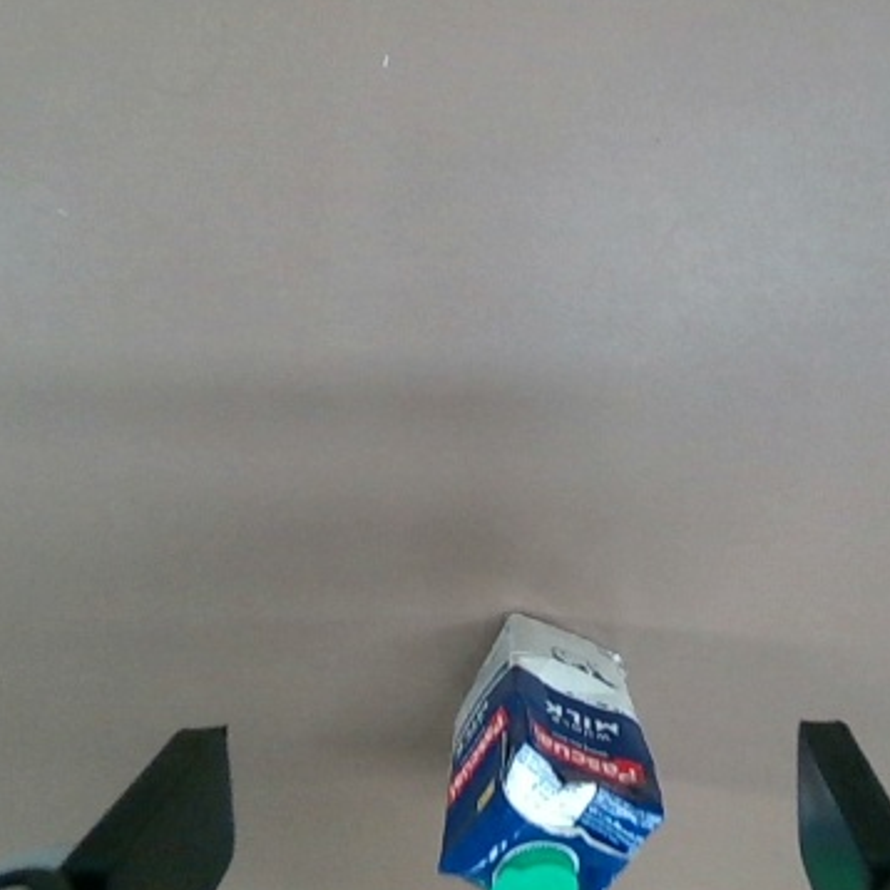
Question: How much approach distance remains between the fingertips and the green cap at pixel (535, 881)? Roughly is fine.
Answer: 19 centimeters

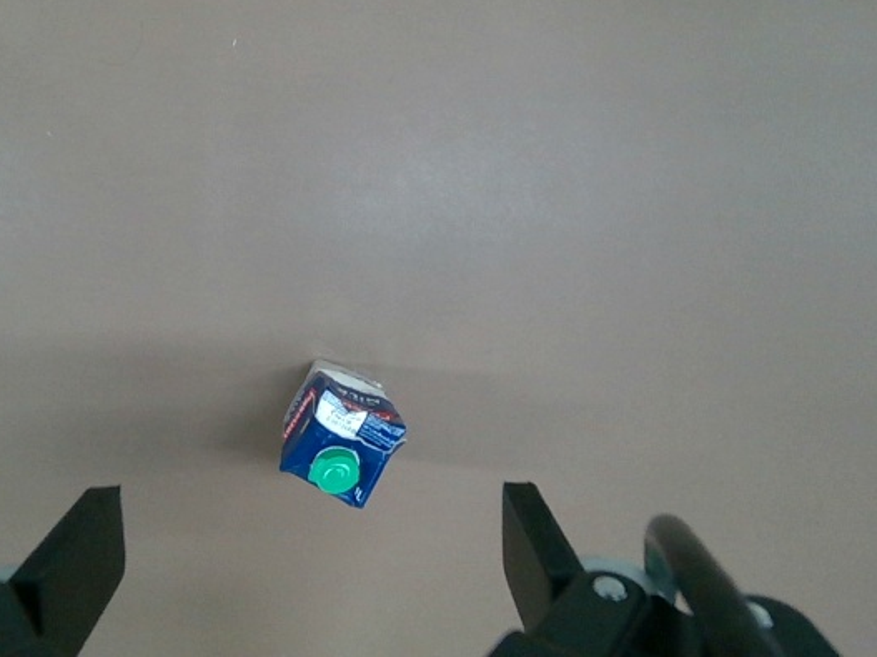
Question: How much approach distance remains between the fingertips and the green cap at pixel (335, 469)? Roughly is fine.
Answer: 26 centimeters

